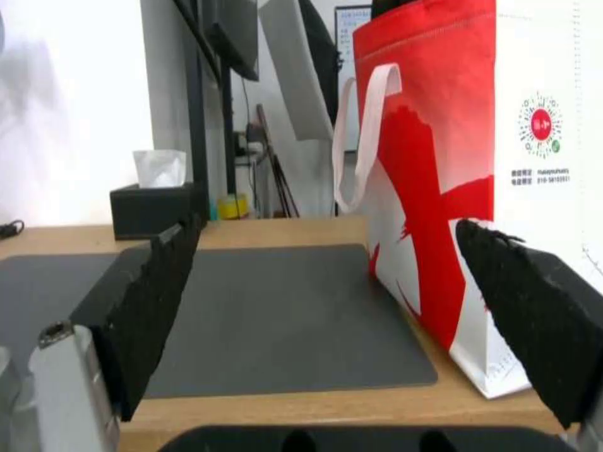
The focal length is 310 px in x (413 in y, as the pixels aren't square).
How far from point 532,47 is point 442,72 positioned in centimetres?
7.3

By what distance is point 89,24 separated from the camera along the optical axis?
812mm

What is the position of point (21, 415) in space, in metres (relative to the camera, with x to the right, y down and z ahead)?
(-0.055, 0.028, 0.060)

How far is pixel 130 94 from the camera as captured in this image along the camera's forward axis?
0.851m

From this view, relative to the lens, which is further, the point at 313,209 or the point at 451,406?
the point at 313,209

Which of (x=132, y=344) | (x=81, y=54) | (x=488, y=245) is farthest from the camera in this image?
(x=81, y=54)

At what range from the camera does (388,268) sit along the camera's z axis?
0.392 metres

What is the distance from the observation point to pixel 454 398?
29.3cm

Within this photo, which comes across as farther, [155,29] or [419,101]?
[155,29]

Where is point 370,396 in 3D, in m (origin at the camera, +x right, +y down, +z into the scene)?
(0.068, 0.125, 0.299)

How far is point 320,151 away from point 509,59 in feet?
9.562

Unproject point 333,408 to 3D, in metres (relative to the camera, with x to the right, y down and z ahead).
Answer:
(0.030, 0.129, 0.288)

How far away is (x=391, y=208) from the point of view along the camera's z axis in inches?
13.80

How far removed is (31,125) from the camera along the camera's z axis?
0.844 meters

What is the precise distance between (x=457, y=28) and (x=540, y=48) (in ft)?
0.234

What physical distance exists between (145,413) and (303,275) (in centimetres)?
30.5

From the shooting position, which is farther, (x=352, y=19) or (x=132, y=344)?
(x=352, y=19)

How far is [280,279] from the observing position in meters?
0.530

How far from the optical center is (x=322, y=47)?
1.728 meters

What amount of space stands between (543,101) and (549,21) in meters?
0.052

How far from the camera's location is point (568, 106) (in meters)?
0.268

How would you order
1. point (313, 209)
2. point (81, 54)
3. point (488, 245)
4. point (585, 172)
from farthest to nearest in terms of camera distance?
point (313, 209) → point (81, 54) → point (585, 172) → point (488, 245)
